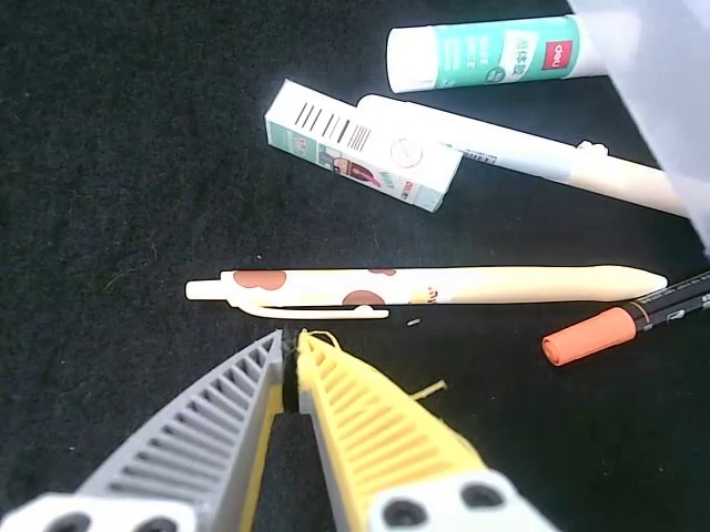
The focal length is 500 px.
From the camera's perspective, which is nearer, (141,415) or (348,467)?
(348,467)

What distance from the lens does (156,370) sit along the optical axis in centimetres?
15.3

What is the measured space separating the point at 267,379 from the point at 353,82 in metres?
0.117

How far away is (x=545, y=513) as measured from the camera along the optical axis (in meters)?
0.146

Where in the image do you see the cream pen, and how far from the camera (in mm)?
[444,284], 155 mm

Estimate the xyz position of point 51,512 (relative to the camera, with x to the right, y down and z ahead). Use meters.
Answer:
(-0.039, 0.033, 0.067)

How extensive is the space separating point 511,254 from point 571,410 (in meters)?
0.051

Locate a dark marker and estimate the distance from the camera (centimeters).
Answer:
[621, 324], 15.6 centimeters

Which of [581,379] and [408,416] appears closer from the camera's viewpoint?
[408,416]

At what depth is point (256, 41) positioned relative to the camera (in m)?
0.186

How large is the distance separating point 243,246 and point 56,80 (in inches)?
3.64

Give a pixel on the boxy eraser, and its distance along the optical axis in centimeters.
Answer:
(363, 145), 16.1 centimeters

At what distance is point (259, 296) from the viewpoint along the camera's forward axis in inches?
5.95

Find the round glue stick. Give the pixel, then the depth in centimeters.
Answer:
(488, 53), 17.4 centimeters

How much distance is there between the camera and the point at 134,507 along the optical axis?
0.068 m

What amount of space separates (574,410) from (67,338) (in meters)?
0.156

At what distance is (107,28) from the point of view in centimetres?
18.6

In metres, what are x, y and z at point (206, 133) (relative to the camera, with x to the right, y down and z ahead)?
(-0.047, -0.044, 0.176)

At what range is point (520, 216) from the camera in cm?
17.1

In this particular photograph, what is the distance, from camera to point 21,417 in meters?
0.149

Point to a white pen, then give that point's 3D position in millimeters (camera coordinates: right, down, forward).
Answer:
(521,150), at (60, -37, 169)
